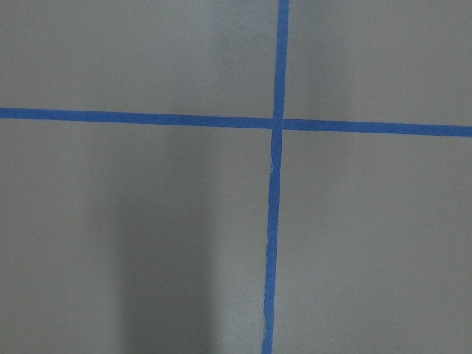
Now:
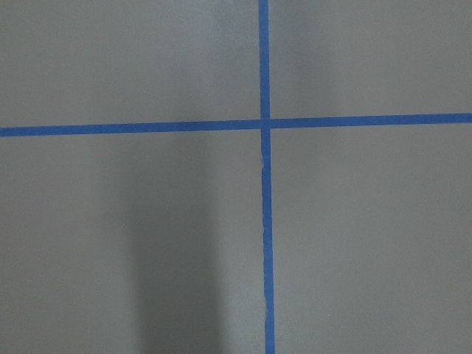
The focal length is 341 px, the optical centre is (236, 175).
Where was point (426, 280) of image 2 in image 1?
[442, 307]
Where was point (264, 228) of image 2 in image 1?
[268, 240]
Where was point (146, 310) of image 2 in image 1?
[131, 321]
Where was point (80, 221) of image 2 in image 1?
[63, 218]
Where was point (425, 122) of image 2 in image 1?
[454, 134]
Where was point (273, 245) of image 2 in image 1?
[277, 258]
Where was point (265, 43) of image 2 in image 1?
[284, 34]
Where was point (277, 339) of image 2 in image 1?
out of view
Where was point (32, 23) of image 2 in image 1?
out of view
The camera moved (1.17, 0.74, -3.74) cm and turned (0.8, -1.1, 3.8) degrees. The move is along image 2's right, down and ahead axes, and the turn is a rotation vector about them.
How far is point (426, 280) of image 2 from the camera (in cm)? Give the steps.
Match in image 1: (442, 307)
Lens distortion: small
With the camera's turn undone = (442, 307) rotated by (-0.8, 1.1, -3.8) degrees = (461, 300)
Parallax in x = 461 - 426 = 35 px
Pixels from centre = 461 - 236 = 225 px
Depth = (focal length * move right - pixels from centre * move ahead) / parallax = (341 * 1.17 - 225 * (-3.74)) / 35 = (398.97 - (-841.5)) / 35 = 1240.47 / 35 = 35.4 cm
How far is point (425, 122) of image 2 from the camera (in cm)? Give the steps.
Match in image 1: (454, 134)
Lens distortion: small
With the camera's turn undone = (454, 134) rotated by (-0.8, 1.1, -3.8) degrees = (460, 124)
Parallax in x = 460 - 425 = 35 px
Pixels from centre = 460 - 236 = 224 px
Depth = (focal length * move right - pixels from centre * move ahead) / parallax = (341 * 1.17 - 224 * (-3.74)) / 35 = (398.97 - (-837.76)) / 35 = 1236.73 / 35 = 35.3 cm
